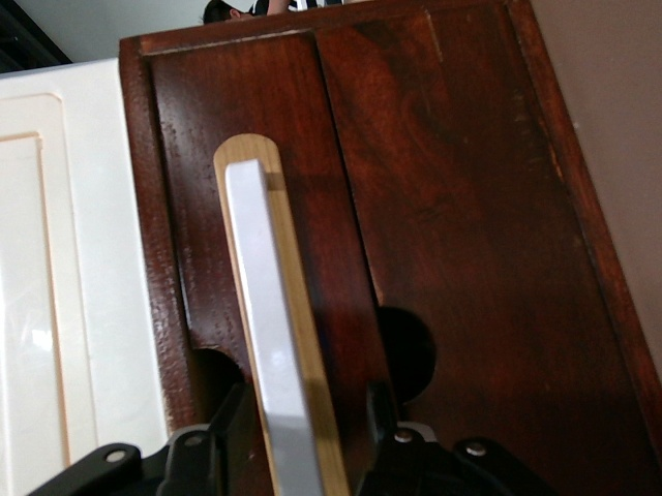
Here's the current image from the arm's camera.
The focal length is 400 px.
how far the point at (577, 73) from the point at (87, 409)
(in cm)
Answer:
25.5 cm
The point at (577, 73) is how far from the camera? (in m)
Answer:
0.177 m
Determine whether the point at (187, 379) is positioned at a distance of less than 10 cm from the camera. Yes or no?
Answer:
no
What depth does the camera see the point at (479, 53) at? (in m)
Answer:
0.188 m
